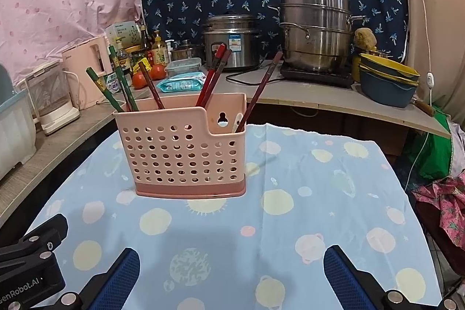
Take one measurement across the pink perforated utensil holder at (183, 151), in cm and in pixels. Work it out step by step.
Real size ≈ 15.9 cm
Opposite edges: (179, 95), (183, 198)
Apparent size = √((183 − 179)² + (198 − 95)²) = 103 px
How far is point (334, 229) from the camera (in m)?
0.293
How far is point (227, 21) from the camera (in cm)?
75.0
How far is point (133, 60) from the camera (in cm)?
92.6
